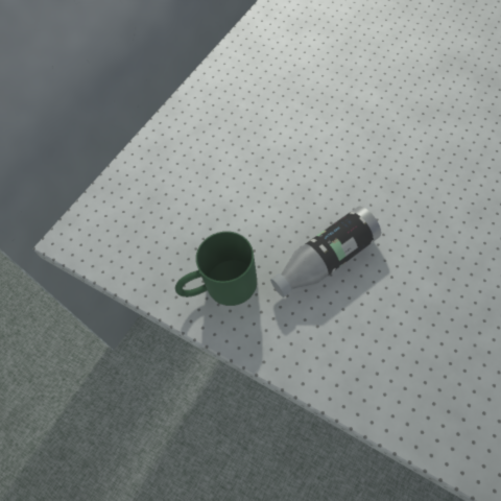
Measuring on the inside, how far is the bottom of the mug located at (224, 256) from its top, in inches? 3 in
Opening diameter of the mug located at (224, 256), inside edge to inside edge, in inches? 3 in
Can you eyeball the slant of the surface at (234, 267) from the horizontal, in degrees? 0 degrees
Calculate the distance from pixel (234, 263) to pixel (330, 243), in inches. 6 in
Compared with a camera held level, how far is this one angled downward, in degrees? 61 degrees
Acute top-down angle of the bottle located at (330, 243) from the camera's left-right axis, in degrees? 36 degrees
